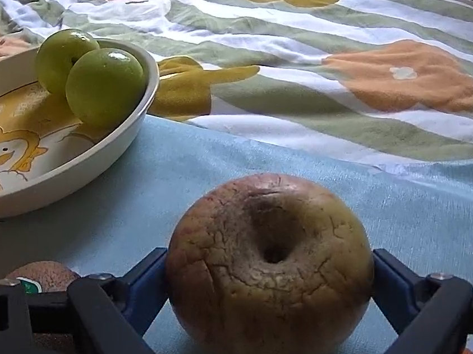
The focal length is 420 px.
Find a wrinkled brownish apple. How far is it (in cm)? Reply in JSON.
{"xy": [270, 268], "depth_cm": 11.2}
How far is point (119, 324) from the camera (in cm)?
7.4
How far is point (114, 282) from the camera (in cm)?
9.8
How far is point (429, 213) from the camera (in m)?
0.212
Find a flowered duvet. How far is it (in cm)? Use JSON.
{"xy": [385, 75], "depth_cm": 67.8}
